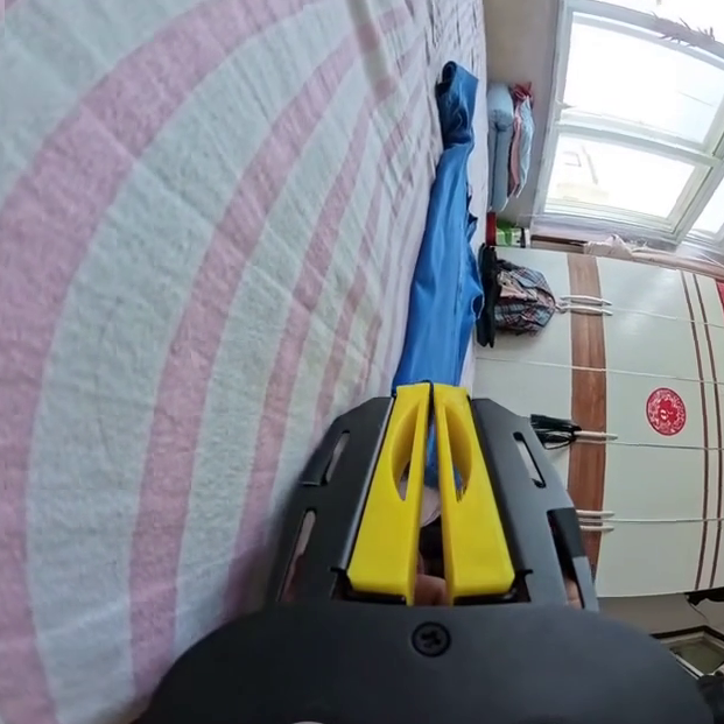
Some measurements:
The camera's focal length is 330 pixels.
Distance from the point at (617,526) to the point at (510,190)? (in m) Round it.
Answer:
2.77 m.
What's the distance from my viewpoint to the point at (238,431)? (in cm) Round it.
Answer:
11 cm.
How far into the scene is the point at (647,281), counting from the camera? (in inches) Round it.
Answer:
99 in.
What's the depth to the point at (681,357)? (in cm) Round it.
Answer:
211 cm.
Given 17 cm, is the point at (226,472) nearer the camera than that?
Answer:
Yep.
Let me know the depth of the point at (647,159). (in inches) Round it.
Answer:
84 in.
